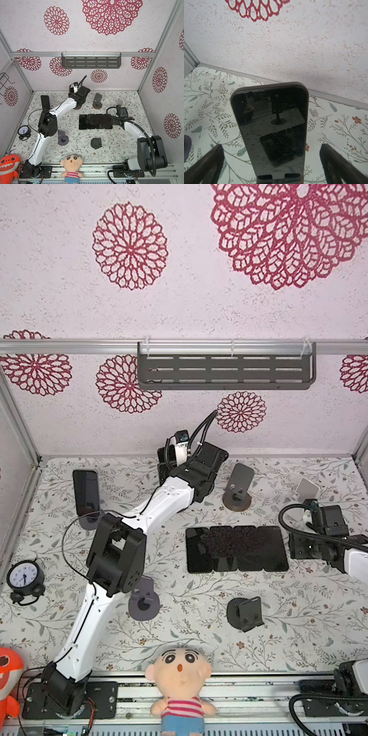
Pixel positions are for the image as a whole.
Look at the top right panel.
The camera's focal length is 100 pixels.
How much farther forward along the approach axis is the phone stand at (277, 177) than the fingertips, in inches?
0.9 in ahead.
